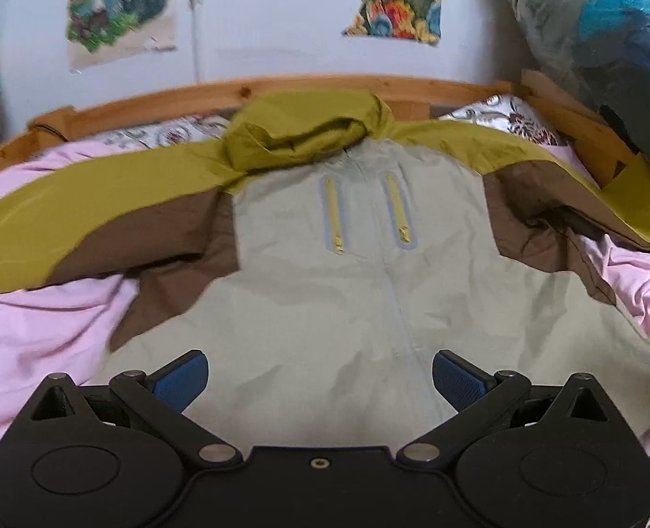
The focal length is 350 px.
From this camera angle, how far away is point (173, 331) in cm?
30.9

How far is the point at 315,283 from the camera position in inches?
15.62

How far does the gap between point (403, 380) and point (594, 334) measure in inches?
8.85

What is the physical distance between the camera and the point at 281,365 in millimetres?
299

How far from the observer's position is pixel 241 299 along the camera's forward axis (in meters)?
0.356

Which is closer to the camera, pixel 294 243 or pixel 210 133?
pixel 294 243

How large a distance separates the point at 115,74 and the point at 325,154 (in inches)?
19.75

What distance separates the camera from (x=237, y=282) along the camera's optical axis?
1.231ft

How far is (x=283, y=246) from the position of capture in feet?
1.477

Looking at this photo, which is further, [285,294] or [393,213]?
[393,213]

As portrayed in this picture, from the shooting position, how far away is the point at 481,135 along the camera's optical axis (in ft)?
1.753

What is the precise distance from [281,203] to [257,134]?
0.125 m

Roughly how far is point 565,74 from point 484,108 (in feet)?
0.645

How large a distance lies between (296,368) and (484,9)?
2.968 feet

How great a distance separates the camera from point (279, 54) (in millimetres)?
639

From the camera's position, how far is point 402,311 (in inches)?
14.21

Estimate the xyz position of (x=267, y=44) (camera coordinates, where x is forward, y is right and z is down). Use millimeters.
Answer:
(622, -121, -464)

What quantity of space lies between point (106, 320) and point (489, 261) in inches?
18.20

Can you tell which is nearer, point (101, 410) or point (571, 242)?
point (101, 410)

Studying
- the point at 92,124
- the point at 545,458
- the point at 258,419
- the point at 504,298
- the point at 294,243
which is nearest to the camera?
the point at 545,458

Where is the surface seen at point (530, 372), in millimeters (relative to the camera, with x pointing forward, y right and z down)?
(276, 195, 102)

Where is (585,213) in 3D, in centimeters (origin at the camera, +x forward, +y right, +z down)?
(37.7, 35.8, -7.0)

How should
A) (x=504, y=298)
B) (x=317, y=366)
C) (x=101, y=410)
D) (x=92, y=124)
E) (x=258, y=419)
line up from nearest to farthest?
(x=101, y=410) < (x=258, y=419) < (x=317, y=366) < (x=504, y=298) < (x=92, y=124)
